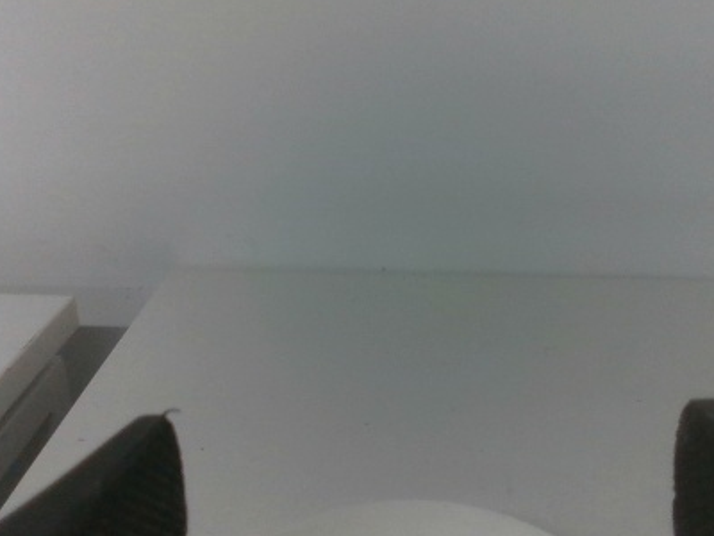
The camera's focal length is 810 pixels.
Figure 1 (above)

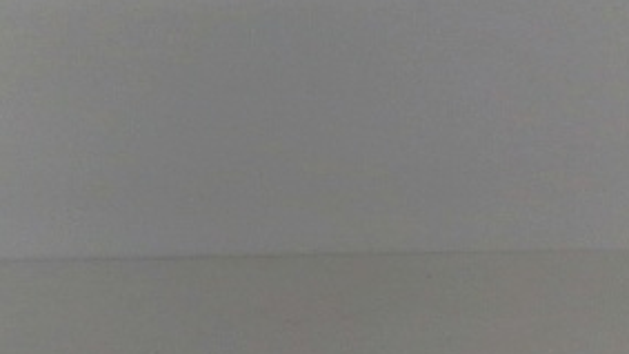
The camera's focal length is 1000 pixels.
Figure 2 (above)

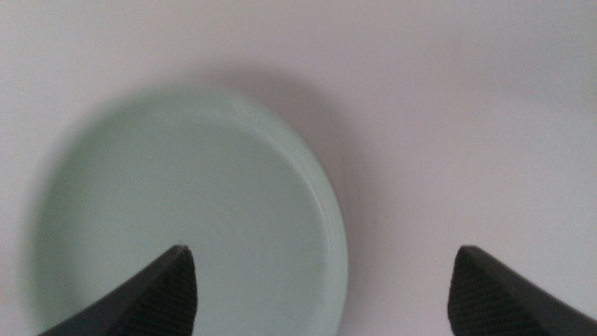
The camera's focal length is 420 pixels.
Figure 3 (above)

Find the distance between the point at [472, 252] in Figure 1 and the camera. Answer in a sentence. The distance between the lens and the point at [472, 252] in Figure 1 is 637mm.
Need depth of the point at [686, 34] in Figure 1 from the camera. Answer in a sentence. The camera is separated from the point at [686, 34] in Figure 1 by 559mm.
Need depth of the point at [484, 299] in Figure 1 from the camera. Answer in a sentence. Along the camera's viewing axis, the point at [484, 299] in Figure 1 is 605mm out.
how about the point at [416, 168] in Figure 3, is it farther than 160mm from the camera Yes.
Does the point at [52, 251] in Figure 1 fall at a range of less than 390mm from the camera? No.
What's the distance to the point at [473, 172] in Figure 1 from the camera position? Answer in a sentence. The point at [473, 172] in Figure 1 has a depth from the camera of 610mm.
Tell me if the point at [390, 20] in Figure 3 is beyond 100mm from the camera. Yes.
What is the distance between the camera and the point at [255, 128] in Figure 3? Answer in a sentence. The point at [255, 128] in Figure 3 appears at a camera distance of 251mm.
